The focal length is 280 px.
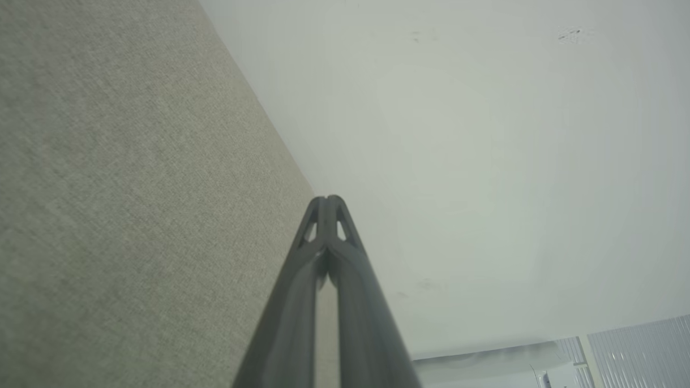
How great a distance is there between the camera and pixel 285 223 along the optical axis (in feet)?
1.035

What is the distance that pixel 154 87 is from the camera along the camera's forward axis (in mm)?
198

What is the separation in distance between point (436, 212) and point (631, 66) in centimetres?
47.4

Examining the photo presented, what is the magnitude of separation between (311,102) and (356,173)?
19.6cm

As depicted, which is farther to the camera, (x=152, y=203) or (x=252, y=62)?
(x=252, y=62)

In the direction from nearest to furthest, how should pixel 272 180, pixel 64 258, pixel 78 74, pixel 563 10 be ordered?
pixel 64 258 < pixel 78 74 < pixel 272 180 < pixel 563 10

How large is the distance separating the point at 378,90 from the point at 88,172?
1.608 feet

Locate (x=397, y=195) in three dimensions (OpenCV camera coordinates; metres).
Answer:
(0.130, 0.003, 0.694)

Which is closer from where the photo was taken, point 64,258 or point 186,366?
point 64,258

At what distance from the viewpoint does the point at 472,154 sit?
24.36 inches

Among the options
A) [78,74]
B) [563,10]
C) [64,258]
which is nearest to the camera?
[64,258]

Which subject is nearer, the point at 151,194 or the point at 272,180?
the point at 151,194

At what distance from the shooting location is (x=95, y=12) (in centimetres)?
16.9

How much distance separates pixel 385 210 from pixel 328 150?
22.2 cm

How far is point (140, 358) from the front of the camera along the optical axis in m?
0.142

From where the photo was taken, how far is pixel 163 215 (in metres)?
0.176

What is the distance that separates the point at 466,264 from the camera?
84.2 cm

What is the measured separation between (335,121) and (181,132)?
40.2cm

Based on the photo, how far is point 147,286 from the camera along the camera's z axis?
15.4 cm

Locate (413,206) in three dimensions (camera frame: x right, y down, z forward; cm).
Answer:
(17.5, 2.9, 71.3)

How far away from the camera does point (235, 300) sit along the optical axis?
8.34 inches

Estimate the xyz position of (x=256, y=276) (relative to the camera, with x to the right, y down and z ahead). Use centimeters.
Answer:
(-7.7, 7.1, 24.2)

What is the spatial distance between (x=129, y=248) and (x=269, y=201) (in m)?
0.155
